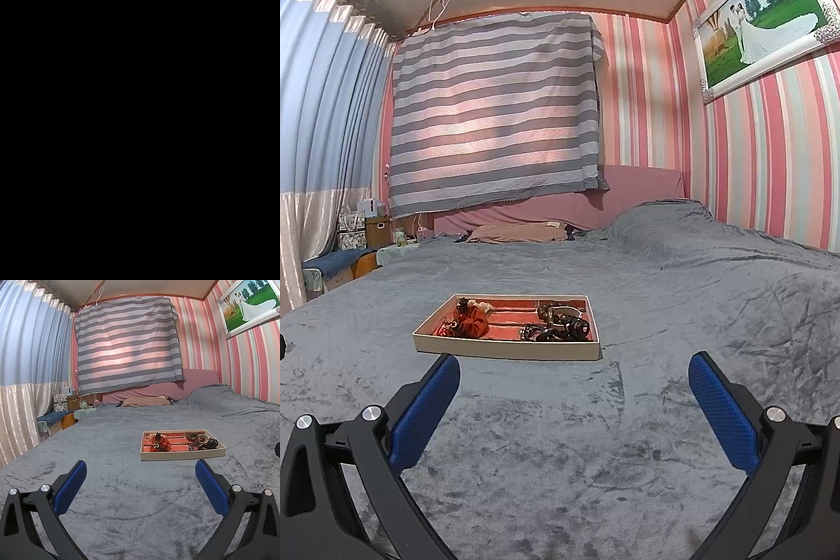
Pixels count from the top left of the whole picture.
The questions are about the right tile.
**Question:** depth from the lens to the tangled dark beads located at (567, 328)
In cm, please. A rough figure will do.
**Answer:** About 51 centimetres.

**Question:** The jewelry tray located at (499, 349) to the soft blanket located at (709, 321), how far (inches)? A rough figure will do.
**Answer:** About 16 inches.

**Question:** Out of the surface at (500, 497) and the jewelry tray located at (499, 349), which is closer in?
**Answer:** The surface at (500, 497).

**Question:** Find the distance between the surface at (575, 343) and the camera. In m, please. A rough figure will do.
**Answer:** About 0.44 metres.

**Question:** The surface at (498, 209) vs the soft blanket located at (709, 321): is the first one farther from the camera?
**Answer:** Yes.

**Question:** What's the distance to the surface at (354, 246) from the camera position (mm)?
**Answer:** About 1822 millimetres.

